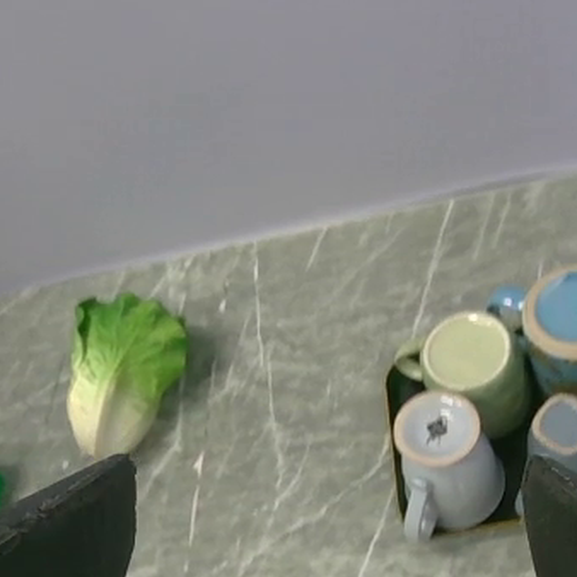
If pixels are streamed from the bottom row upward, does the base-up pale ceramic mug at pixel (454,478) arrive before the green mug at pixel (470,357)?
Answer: yes
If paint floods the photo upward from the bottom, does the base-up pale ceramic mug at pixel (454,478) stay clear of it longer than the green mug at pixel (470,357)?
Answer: no
